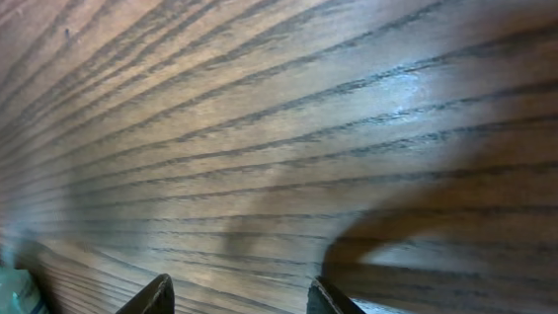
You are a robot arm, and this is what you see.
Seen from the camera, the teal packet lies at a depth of 202 millimeters.
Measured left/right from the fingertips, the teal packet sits 152 millimeters to the left.
